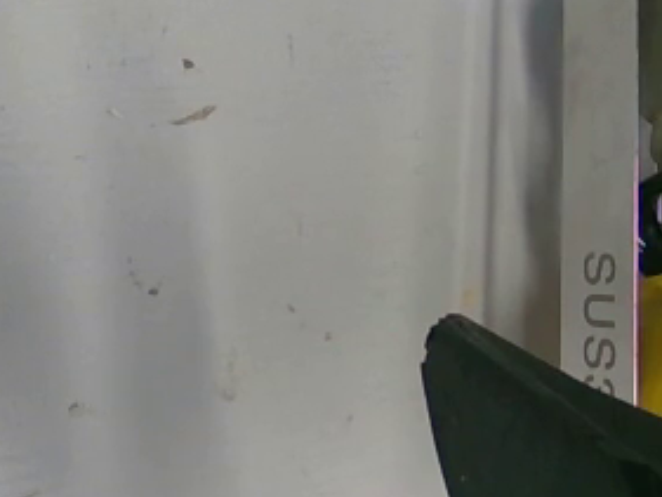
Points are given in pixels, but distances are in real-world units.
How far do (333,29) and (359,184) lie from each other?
0.173ft

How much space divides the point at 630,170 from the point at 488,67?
0.08 m

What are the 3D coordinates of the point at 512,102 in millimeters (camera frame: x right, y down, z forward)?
(63, -52, 341)

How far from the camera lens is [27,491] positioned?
0.27m

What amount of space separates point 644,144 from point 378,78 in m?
0.09

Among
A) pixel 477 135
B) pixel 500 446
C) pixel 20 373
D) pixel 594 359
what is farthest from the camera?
pixel 477 135

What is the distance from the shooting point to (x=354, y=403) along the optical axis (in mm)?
315

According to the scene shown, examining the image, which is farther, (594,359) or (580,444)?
(594,359)

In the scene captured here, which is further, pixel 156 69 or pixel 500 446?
pixel 156 69

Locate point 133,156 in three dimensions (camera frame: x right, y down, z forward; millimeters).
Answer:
(-61, -28, 277)

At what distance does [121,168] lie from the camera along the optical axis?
276 mm

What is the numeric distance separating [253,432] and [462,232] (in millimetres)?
102

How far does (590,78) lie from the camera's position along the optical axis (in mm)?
287

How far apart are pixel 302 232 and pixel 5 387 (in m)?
0.11

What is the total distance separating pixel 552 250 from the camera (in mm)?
351

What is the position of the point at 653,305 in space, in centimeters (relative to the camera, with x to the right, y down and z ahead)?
(9.3, 1.6, 28.8)

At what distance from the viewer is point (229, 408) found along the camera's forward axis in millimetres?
295

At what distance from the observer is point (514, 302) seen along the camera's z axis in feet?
1.13

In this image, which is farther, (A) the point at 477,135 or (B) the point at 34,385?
(A) the point at 477,135

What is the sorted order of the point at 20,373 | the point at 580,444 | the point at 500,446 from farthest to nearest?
the point at 20,373 → the point at 500,446 → the point at 580,444

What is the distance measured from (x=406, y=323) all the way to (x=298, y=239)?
5.0 centimetres

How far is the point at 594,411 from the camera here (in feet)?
0.35

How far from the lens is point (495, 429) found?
0.12 meters
